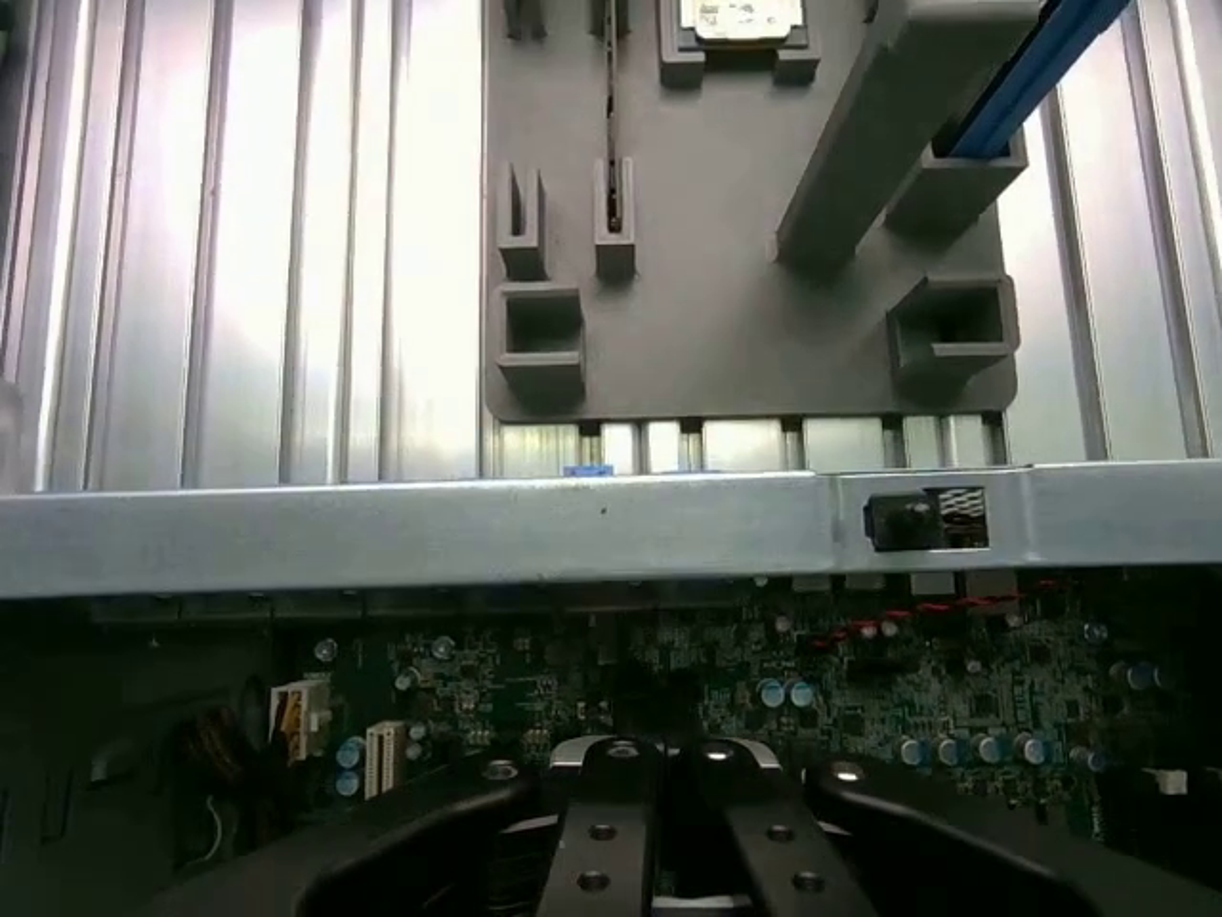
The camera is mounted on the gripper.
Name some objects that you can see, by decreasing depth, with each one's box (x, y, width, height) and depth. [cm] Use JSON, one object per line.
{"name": "silver metal bar", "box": [1125, 0, 97, 455], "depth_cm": 31.8}
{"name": "silver metal bar", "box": [48, 0, 93, 491], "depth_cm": 31.7}
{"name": "silver metal bar", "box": [13, 0, 82, 489], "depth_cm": 31.6}
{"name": "silver metal bar", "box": [342, 0, 51, 483], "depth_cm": 31.6}
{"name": "silver metal bar", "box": [281, 0, 74, 483], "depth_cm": 30.9}
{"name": "silver metal bar", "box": [189, 0, 113, 487], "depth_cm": 30.7}
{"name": "silver metal bar", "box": [92, 0, 122, 489], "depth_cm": 30.5}
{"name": "silver metal bar", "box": [382, 0, 101, 481], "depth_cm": 30.3}
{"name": "silver metal bar", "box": [495, 424, 87, 56], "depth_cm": 30.0}
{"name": "silver metal bar", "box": [601, 424, 39, 52], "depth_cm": 30.0}
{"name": "silver metal bar", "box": [643, 422, 44, 52], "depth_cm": 29.9}
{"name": "silver metal bar", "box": [703, 420, 82, 52], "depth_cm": 29.8}
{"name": "silver metal bar", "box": [1060, 29, 126, 431], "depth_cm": 29.8}
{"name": "silver metal bar", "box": [802, 418, 84, 56], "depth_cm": 29.7}
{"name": "silver metal bar", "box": [999, 113, 87, 351], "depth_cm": 29.7}
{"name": "green circuit board", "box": [294, 588, 876, 247], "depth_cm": 25.9}
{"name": "blue plastic strip", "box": [951, 0, 179, 159], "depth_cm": 24.5}
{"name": "silver metal bar", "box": [0, 460, 1222, 138], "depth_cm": 12.1}

